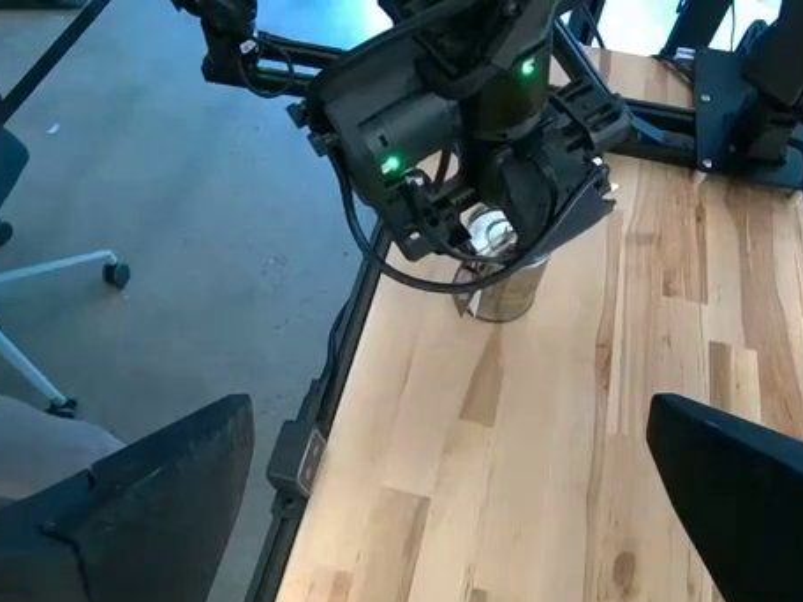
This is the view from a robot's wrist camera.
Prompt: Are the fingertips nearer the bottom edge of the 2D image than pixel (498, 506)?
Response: no

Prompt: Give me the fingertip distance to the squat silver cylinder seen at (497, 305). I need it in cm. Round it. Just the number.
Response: 42

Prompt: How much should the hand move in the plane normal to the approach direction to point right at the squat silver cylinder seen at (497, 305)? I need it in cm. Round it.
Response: 7 right, 12 down

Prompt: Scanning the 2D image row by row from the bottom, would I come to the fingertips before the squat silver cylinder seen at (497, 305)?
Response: yes

